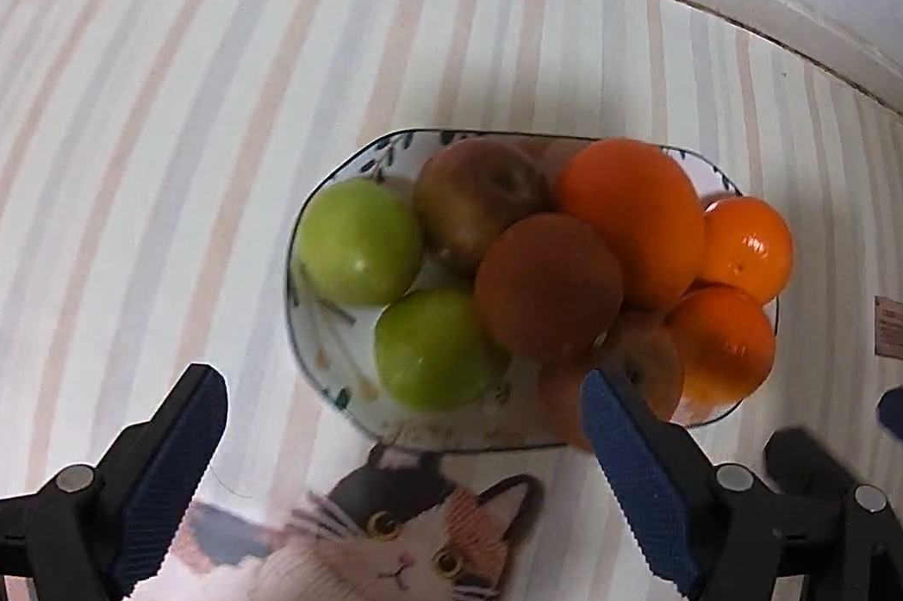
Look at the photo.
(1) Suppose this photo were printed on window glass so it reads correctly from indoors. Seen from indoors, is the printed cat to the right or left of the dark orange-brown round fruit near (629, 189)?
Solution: Left
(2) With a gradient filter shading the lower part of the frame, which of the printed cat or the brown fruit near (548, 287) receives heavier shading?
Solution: The printed cat
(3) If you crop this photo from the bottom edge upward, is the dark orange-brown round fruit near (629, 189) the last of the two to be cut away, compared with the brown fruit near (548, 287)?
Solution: Yes
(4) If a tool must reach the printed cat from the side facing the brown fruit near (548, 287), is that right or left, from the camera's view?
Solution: Right
